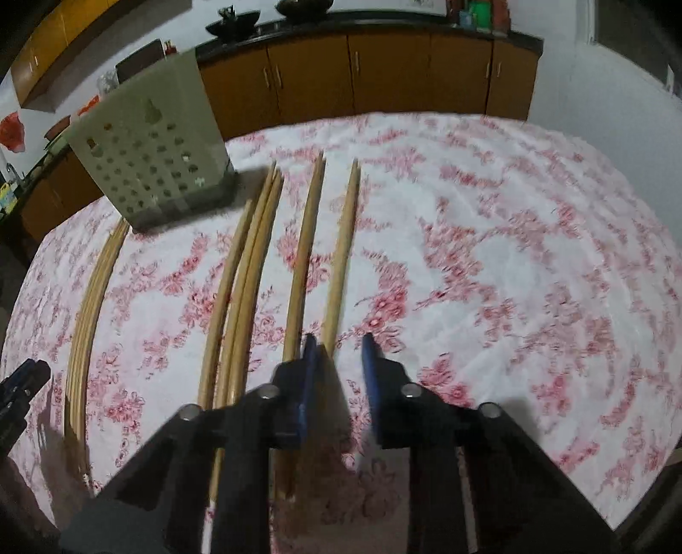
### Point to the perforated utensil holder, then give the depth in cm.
(149, 162), 16.0 cm

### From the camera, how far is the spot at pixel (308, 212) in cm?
19.0

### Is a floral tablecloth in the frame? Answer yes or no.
Yes

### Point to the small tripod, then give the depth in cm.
No small tripod in view

